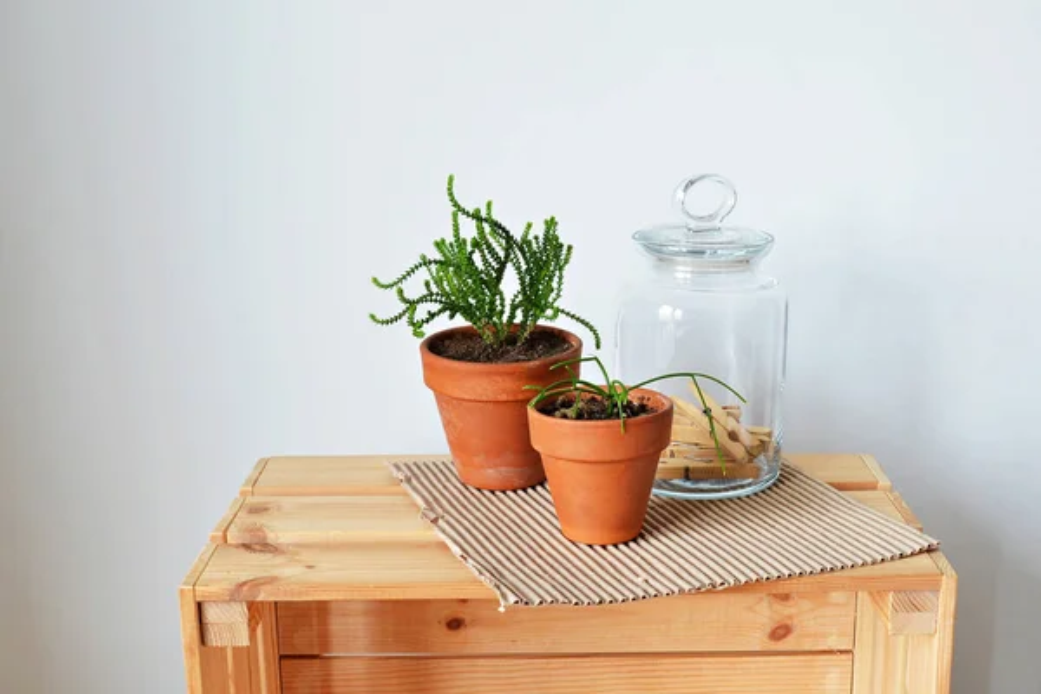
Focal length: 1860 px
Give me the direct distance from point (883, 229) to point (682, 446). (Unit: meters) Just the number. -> 0.31
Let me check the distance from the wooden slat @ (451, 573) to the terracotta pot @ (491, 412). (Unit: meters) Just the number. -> 0.13
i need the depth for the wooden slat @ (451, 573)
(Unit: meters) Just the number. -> 1.16
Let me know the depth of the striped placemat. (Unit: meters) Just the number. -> 1.19
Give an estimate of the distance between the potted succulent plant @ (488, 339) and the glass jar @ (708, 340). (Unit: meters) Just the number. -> 0.16
